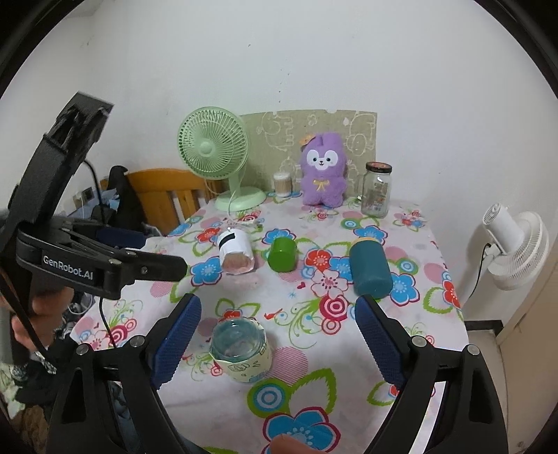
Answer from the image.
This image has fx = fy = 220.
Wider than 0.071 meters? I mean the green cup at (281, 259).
No
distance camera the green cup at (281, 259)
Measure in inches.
14.6 inches
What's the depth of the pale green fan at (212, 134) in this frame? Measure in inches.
18.8 inches
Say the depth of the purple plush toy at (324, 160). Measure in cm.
55.8 centimeters
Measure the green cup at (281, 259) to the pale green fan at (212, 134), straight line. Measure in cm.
35.9 centimeters
